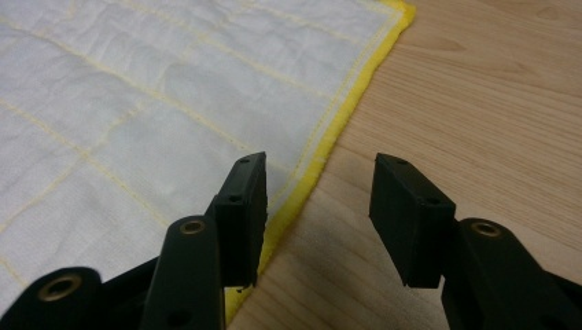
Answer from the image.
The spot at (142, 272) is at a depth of 6.5 cm.
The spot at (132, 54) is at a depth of 17.1 cm.
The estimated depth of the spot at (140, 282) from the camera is 6.5 cm.
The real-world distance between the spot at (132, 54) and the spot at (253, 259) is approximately 15.3 cm.
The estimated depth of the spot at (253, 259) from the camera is 7.6 cm.
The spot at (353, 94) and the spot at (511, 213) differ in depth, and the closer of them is the spot at (511, 213).
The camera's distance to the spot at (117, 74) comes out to 16.3 cm.
